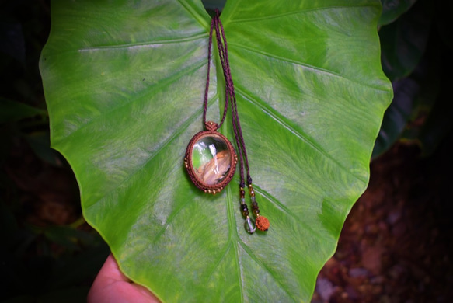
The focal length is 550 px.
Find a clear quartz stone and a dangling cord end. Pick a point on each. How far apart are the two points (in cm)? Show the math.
Clear quartz stone: pixel (210, 159), depth ~ 46.9 cm
Dangling cord end: pixel (256, 211), depth ~ 46.3 cm
Difference across the image ~ 5.8 cm
Depth difference = 46.9 - 46.3 = 0.6 cm
Distance = sqrt(difference across the image**2 + depth difference**2) = sqrt(5.8**2 + 0.6**2) = 5.8 cm
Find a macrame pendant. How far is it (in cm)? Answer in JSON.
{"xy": [218, 149], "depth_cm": 47.4}
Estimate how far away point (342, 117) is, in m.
0.482
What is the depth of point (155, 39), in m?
0.474
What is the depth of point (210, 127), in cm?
47.2
